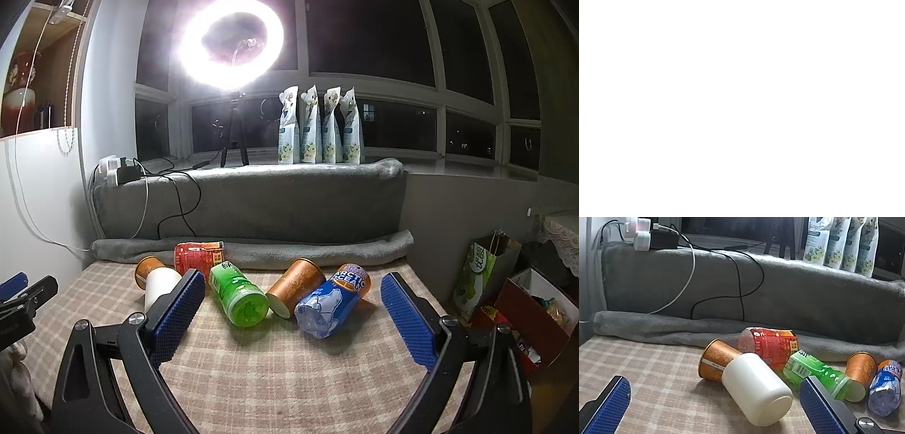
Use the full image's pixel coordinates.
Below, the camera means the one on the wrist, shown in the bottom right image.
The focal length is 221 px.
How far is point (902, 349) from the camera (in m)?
0.422
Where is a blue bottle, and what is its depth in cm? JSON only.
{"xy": [885, 388], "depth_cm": 26.6}
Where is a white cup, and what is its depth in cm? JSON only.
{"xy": [757, 390], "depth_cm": 26.6}
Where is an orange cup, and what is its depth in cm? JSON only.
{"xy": [717, 363], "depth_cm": 33.0}
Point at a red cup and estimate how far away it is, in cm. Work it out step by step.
Pixel: (769, 345)
Edges: (744, 329), (790, 355)
Size in the image = √((790 - 744)² + (355 - 329)²) = 53 px
Physical size ≈ 9.5 cm
Distance = focal length × physical size / size in the image = 221 × 9.5 / 53 = 39.6 cm
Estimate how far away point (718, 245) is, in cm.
117.2
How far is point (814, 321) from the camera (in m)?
0.474
